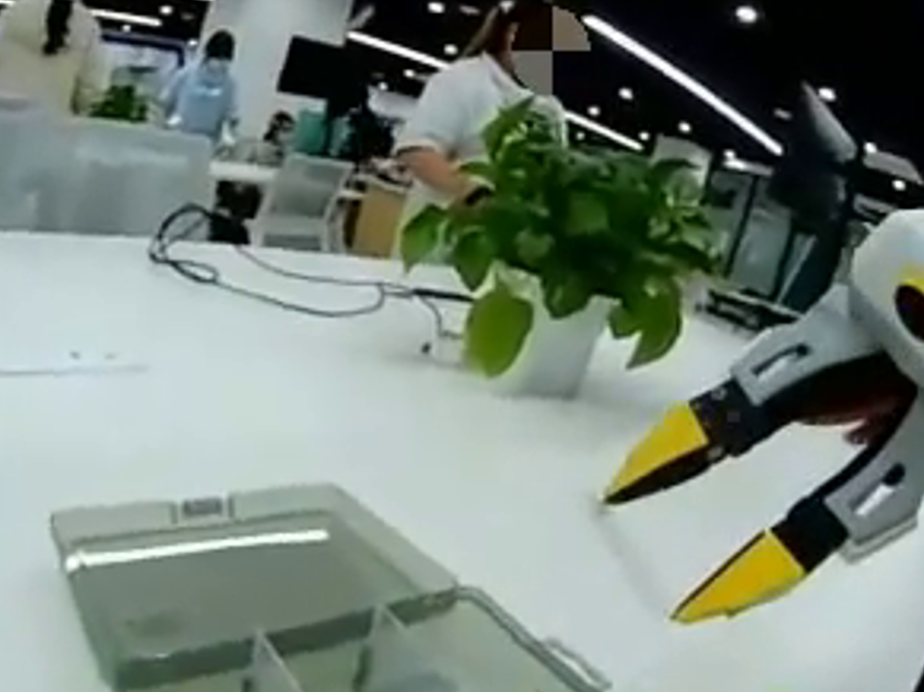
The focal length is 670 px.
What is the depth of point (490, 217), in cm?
69.7
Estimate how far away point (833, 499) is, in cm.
21.4
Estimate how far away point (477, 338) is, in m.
0.69
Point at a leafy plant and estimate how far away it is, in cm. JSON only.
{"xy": [604, 226], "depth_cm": 65.1}
